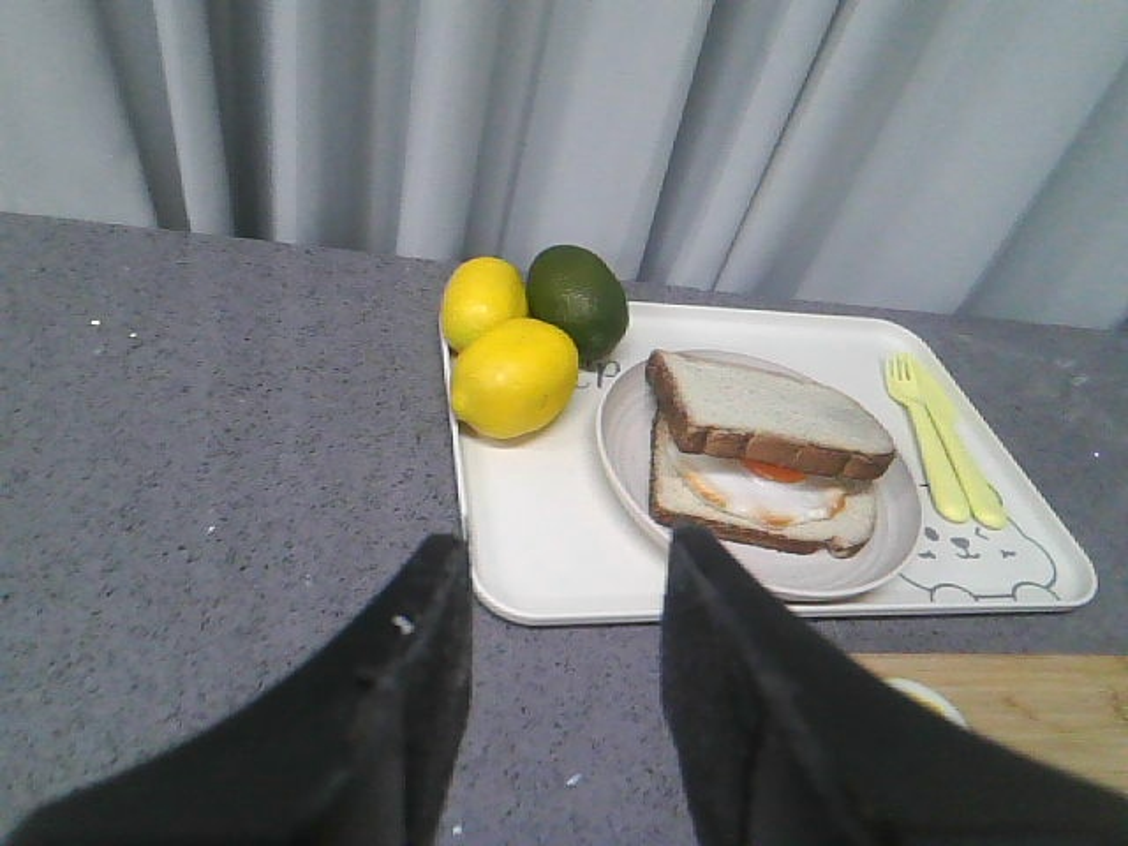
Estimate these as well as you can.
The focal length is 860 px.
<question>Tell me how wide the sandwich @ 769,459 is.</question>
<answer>0.127 m.</answer>
